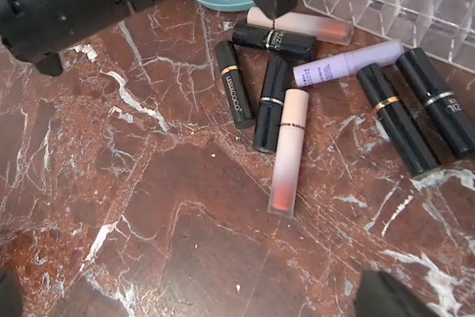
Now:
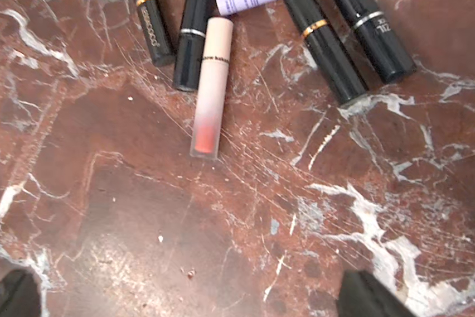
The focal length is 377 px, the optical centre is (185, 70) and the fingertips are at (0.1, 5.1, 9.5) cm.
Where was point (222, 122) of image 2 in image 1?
[298, 183]
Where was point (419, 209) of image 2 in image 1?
out of view
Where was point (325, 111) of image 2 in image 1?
[398, 181]
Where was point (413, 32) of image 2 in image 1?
out of view
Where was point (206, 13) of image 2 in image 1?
[284, 83]
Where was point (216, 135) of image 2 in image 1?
[291, 195]
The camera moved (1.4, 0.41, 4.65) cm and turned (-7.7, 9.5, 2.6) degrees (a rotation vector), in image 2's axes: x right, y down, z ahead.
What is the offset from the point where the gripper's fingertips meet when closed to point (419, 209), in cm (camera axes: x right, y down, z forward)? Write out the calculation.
Match in image 1: out of view, so can't triangulate
Depth by eye ≈ 21.2 cm
Right of the camera ≈ 13.2 cm
Down from the camera ≈ 7.3 cm
From the fingertips = (right, down, depth) − fingertips = (13.2, 7.3, 21.2) − (0.1, 5.1, 9.5) = (13.1, 2.2, 11.7) cm
Between the fingers? no
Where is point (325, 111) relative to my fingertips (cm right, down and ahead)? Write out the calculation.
Match in image 1: (398, 181)
Lens distortion: small
Without the rotation = (398, 181) rotated by (7.7, -9.5, -2.6) degrees = (321, 114)
Disparity in x = 321 − 325 = -4 px, too small to triangulate
Depth by eye ≈ 24.3 cm
Right of the camera ≈ 9.1 cm
Down from the camera ≈ 2.5 cm
From the fingertips = (right, down, depth) − fingertips = (9.1, 2.5, 24.3) − (0.1, 5.1, 9.5) = (9.0, -2.6, 14.8) cm
Between the fingers? no
